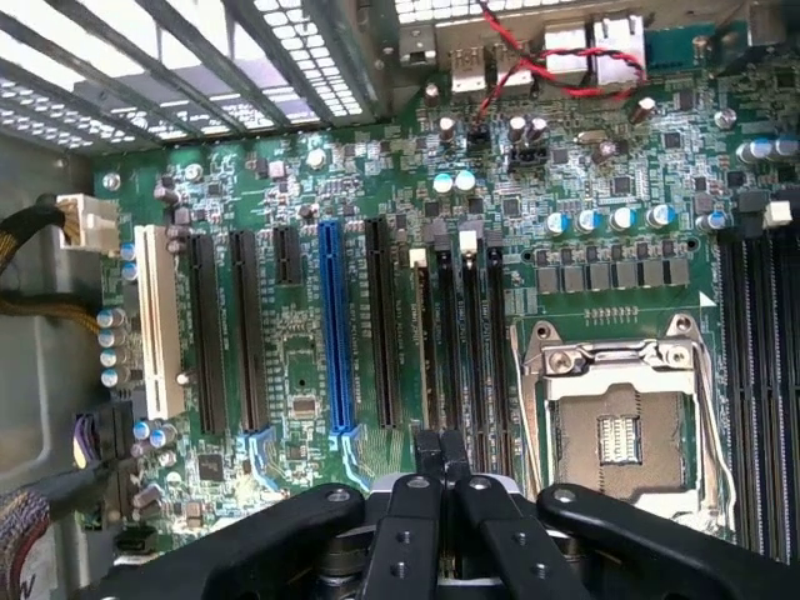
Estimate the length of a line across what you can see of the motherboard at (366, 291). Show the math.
Actual span ~ 27.3 cm
Endpoints: (104, 297), (722, 283)
Span in pixels = sqrt((722 - 104)**2 + (297 - 283)**2) = 618 px
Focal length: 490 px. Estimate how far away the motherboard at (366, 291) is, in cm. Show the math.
Depth = focal length * actual span / span in pixels = 490 * 27.3 / 618 = 21.6 cm
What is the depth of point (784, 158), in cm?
19.1
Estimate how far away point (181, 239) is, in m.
0.219
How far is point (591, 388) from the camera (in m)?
0.196
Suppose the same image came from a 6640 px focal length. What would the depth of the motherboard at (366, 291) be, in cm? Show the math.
Depth = focal length * actual span / span in pixels = 6640 * 27.3 / 618 = 293.3 cm
